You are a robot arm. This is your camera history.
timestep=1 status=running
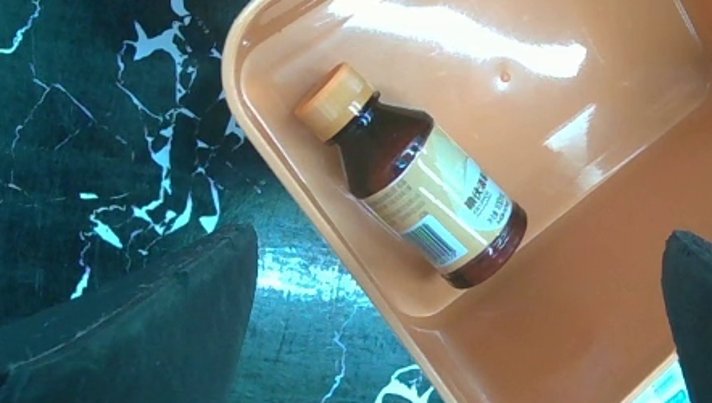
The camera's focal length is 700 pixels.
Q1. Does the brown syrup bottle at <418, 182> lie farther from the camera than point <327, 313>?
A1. no

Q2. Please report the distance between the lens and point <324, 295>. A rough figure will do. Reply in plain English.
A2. The depth is 312 mm.

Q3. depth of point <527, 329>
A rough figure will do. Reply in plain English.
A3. About 270 mm from the camera.

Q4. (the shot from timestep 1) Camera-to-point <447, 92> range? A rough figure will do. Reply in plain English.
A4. It's about 306 mm away.

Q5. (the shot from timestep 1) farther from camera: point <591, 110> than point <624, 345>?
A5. yes

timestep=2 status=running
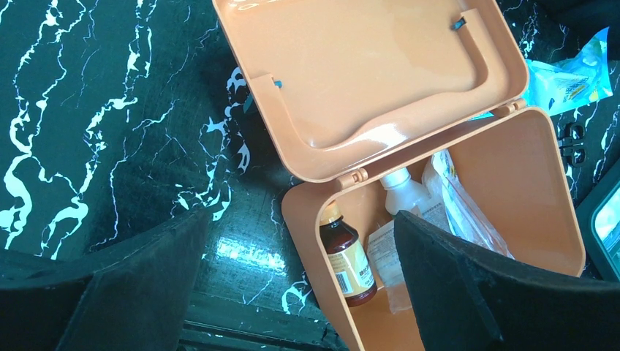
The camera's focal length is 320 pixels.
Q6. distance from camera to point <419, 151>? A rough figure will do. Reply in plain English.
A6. That's 219 mm.

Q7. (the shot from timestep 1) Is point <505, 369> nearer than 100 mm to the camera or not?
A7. no

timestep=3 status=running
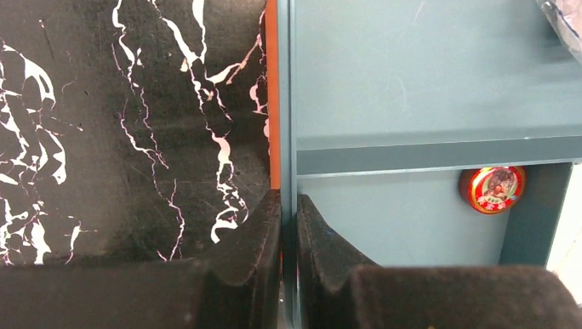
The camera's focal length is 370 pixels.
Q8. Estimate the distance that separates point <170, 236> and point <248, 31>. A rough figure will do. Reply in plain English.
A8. About 150 mm apart.

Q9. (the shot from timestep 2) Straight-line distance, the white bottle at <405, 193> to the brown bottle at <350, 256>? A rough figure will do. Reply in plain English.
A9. Close to 83 mm.

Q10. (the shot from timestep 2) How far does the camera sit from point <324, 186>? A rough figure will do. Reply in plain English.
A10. Estimated at 230 mm.

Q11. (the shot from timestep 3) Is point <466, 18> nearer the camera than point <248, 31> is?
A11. yes

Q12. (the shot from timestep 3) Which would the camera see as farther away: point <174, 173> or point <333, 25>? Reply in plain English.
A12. Looks like point <174, 173>.

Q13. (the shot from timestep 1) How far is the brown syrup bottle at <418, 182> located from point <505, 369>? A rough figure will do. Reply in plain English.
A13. Roughly 75 mm in a straight line.

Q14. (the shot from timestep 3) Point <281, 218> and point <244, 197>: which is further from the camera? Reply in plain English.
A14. Farther: point <244, 197>

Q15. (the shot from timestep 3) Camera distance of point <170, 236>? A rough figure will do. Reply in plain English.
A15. Approximately 262 mm.

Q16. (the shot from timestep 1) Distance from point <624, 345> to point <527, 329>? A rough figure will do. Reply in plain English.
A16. Around 51 mm, point to point.

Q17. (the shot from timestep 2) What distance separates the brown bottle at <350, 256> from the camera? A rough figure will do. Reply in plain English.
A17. It's about 290 mm away.

